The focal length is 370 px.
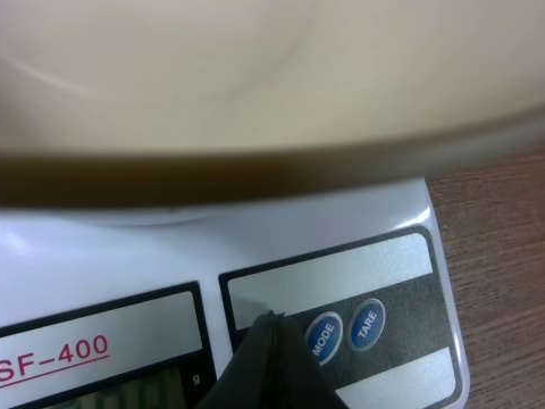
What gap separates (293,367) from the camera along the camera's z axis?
66 mm

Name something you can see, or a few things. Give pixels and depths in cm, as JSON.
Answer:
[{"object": "MODE button", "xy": [321, 334], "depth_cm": 10.1}]

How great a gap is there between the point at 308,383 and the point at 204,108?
0.069m

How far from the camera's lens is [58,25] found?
88mm

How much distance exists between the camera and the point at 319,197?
10.7 centimetres

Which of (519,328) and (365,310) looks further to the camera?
(519,328)

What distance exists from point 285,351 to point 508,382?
0.113m

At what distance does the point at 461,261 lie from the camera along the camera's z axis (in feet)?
0.467

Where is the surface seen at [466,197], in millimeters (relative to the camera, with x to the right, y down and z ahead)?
(80, -3, 151)

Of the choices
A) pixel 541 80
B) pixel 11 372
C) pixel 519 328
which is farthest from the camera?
pixel 541 80

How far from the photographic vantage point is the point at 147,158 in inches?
3.56

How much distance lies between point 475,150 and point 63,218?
157 mm

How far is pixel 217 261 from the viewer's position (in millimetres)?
95

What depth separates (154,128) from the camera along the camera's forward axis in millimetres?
91

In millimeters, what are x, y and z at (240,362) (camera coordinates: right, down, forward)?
(-6, 29, 68)

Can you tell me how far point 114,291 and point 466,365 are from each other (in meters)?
0.107

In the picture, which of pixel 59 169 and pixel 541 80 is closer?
pixel 59 169

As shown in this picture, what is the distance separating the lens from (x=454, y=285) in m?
0.139
